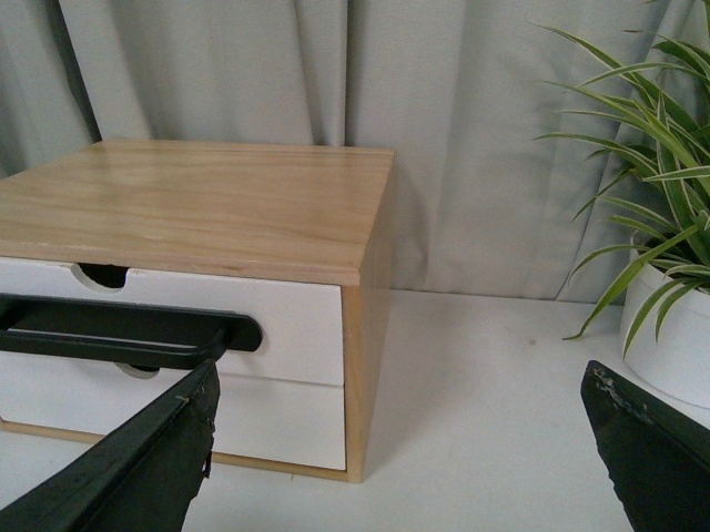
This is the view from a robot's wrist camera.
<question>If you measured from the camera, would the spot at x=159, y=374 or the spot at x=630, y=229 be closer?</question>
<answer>spot at x=159, y=374</answer>
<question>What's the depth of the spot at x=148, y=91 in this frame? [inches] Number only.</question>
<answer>20.5</answer>
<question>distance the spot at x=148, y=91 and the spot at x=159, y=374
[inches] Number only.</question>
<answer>14.2</answer>
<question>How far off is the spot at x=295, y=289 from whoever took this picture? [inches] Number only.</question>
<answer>10.7</answer>
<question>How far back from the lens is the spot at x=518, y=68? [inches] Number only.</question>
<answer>18.2</answer>
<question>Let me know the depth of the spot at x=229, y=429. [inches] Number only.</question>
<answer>14.1</answer>
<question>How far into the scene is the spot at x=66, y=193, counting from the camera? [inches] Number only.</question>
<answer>15.1</answer>
